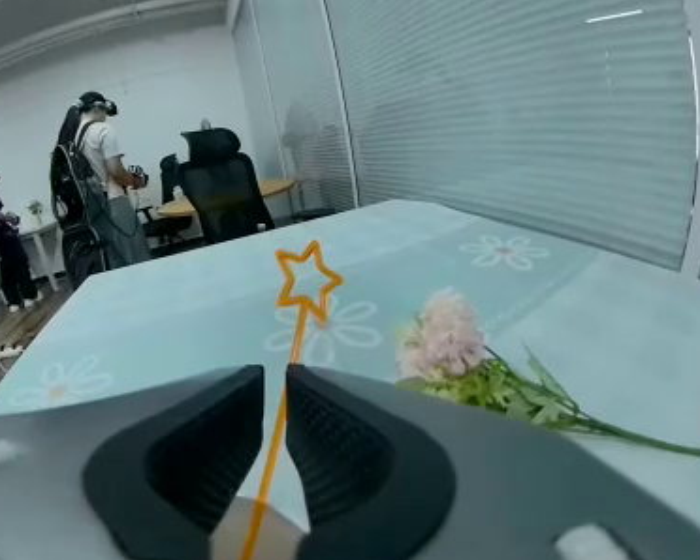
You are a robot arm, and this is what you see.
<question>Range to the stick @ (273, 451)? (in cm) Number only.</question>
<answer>23</answer>
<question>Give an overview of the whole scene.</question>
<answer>Seen from a gripper, a table covered in a light blue cloth with white flower designs holds an orange stick with a star outline at its end and a pink flower with green leaves. Behind it are a black office chair, a wooden-topped table and a person in a white shirt wearing a headset and a backpack, with part of another person at the left edge. A glass partition with blinds runs along the right side of the room.</answer>
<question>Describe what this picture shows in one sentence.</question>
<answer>A dark gripper is over a table with a pale blue floral cloth, where an orange star-shaped wand and an artificial-looking pink flower lie, with an office chair and people in the background.</answer>
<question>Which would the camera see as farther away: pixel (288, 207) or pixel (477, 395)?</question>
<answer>pixel (288, 207)</answer>
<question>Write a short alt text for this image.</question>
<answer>Gripper view of an orange star wand and a pink flower on a light blue floral tablecloth.</answer>
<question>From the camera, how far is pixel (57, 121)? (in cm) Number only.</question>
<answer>181</answer>
